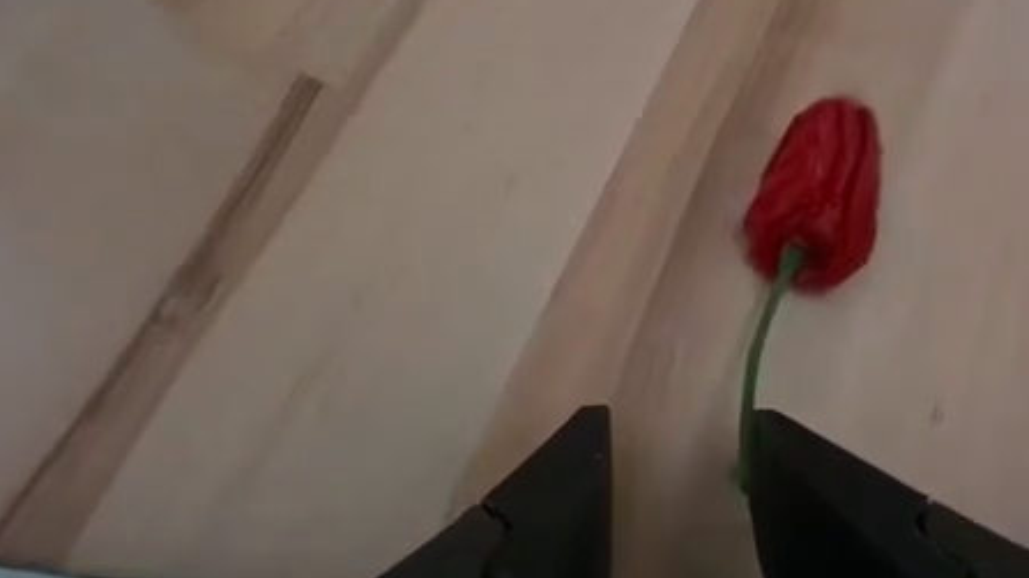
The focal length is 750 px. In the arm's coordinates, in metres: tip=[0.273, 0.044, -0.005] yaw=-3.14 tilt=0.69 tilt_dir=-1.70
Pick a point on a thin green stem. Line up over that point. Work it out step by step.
Thin green stem: pixel (793, 256)
Going straight down, the gripper lands at: (674, 452)
Gap right in the picture ≈ 0.019 m
Gap up in the picture ≈ 0.030 m
Picture right, in the arm's axes = (cos(yaw), sin(yaw)) = (cos(-3.14), sin(-3.14)) = (-1.000, -0.002)
Picture up, in the arm's axes = (-sin(yaw), cos(yaw)) = (0.002, -1.000)
Move = gap right × picture right + gap up × picture up = 0.019 × (-1.000, -0.002) + 0.030 × (0.002, -1.000) = (-0.019, -0.030) m
Target = tip + move = (0.273, 0.044) + (-0.019, -0.030) = (0.254, 0.014) m
Distance to move = √((-0.019)² + (-0.030)²) = 0.036 m
Lined up to begin with (within 0.02 m)? 0.036 ≥ 0.02, so no
